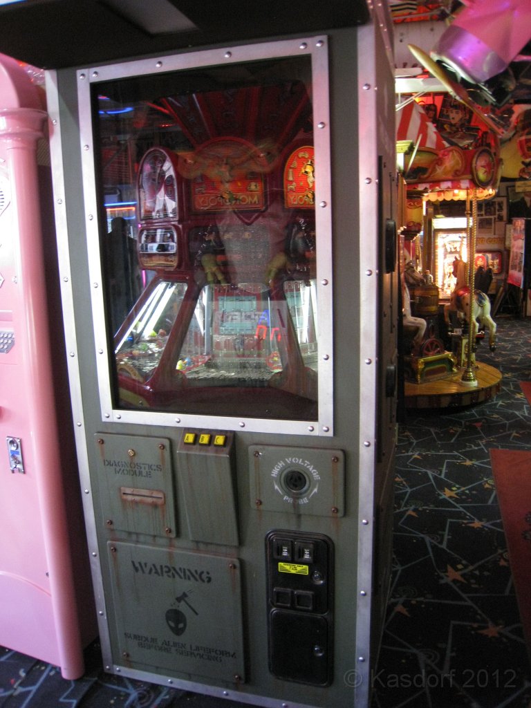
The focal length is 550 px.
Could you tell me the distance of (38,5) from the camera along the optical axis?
1200 mm

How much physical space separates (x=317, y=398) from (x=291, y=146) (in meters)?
0.76

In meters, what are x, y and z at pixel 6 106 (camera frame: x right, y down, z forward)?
(-0.77, -0.74, 1.63)

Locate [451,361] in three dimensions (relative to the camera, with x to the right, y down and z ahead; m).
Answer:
(1.95, 0.08, 5.73)

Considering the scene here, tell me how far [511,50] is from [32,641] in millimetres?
2904

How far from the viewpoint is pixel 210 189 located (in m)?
1.77

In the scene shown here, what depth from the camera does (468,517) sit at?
301 cm

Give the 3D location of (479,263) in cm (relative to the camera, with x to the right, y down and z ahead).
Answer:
(481, -203, 1233)

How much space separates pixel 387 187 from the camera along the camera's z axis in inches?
66.9

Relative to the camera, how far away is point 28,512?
1.94 meters

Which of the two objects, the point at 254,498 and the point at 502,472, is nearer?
the point at 254,498

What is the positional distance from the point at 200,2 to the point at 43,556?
1.78 metres

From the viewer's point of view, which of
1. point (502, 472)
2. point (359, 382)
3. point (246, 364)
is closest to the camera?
point (359, 382)

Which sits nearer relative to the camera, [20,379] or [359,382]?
[359,382]

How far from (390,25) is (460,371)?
14.4ft

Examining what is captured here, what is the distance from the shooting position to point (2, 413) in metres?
1.90

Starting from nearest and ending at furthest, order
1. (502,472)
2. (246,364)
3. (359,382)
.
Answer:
(359,382) → (246,364) → (502,472)

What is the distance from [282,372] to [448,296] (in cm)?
1048

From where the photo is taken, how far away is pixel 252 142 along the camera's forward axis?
171 cm

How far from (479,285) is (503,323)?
1.20m

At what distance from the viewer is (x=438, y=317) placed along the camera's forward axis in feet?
21.9

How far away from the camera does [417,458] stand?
3939mm
